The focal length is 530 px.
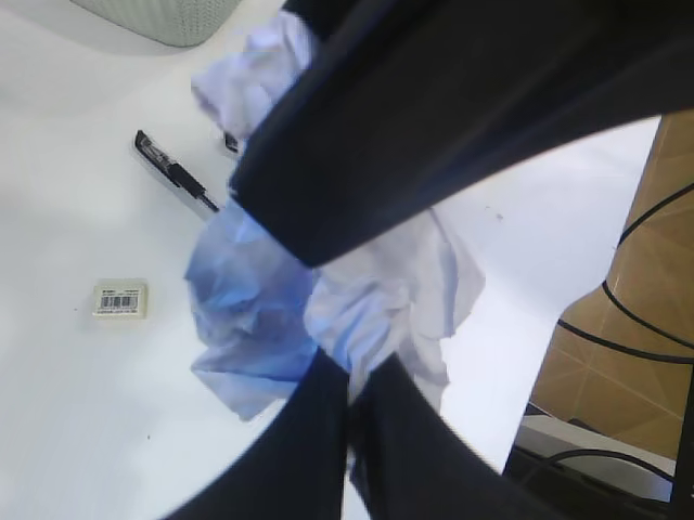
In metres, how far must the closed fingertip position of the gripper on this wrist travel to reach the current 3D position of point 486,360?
0.29

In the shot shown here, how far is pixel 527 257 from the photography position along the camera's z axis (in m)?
0.43

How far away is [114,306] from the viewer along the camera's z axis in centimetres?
35.0

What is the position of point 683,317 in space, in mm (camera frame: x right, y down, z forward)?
(807, 182, 1292)

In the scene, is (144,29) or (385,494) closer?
(385,494)

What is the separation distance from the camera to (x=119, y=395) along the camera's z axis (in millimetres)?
342

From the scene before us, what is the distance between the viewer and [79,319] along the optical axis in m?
0.35

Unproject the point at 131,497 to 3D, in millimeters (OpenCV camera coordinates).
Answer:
(-130, 154, 324)

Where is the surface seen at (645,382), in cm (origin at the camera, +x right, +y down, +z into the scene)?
(67.2, 31.7, 121.4)

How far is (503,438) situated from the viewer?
37.5 centimetres

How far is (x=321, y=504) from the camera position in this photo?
0.209 ft

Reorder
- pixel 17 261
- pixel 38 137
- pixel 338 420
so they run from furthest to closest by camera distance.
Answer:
pixel 38 137
pixel 17 261
pixel 338 420

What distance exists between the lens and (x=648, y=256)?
1332 mm

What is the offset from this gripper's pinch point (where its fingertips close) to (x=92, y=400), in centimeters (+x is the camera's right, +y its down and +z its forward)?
(-16.3, 6.8, 21.9)

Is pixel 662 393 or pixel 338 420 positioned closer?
pixel 338 420

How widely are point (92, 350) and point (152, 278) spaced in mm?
58

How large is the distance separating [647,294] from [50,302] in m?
1.32

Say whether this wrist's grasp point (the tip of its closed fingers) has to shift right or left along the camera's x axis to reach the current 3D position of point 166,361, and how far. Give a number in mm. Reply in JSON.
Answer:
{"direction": "left", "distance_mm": 122}

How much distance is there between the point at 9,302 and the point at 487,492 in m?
0.37

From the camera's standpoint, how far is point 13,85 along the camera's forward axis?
407mm

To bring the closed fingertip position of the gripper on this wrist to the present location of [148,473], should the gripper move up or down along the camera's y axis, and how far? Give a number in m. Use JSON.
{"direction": "down", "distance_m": 0.110}

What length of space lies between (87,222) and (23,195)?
48 millimetres

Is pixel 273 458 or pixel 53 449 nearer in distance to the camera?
pixel 273 458

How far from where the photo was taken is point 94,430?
33.3 cm

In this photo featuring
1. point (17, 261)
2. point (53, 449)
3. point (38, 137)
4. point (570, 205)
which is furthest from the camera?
point (570, 205)

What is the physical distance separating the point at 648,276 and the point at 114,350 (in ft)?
4.29

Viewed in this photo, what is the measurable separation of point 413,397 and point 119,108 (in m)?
0.39
